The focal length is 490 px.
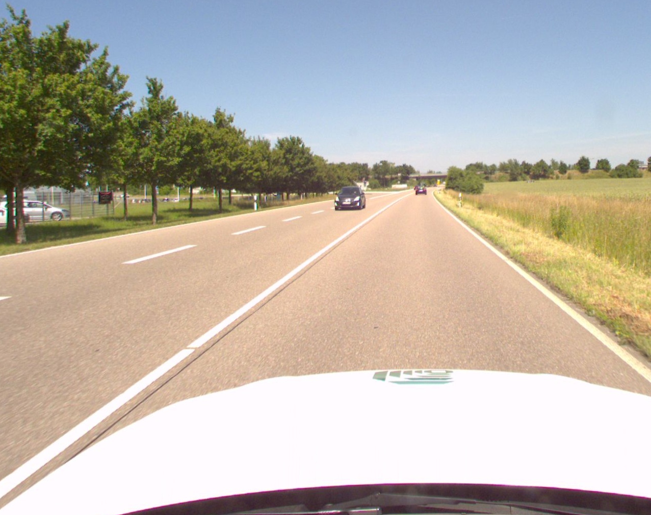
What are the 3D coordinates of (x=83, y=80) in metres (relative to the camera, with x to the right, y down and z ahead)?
(-9.70, -7.25, 21.30)

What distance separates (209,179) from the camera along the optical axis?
129ft

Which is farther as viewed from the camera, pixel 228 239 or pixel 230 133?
pixel 230 133

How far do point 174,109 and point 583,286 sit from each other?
28461mm

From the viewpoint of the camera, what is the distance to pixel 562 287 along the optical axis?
21.8 ft

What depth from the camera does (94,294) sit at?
26.1ft

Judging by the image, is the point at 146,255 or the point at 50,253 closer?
the point at 146,255

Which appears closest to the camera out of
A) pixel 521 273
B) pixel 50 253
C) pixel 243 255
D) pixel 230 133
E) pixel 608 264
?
pixel 521 273

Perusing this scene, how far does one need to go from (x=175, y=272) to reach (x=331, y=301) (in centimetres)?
400

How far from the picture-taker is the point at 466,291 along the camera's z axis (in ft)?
22.8

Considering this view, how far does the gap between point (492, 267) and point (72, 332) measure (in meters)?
6.28

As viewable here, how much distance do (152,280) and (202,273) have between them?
0.80 meters

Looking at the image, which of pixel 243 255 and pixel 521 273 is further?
pixel 243 255

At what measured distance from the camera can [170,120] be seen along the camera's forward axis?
3006cm

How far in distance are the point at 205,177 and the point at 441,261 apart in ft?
104

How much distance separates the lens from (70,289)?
841cm

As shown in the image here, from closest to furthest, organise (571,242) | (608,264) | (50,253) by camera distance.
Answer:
(608,264) → (571,242) → (50,253)

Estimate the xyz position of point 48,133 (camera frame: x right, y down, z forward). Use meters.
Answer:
(-9.42, -4.36, 18.57)

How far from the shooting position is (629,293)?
19.6 feet

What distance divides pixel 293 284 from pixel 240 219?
56.0 ft

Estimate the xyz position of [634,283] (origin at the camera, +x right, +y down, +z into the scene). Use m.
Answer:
(4.70, 0.43, 6.98)

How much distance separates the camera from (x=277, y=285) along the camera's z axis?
26.4ft

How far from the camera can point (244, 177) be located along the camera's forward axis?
3894 cm
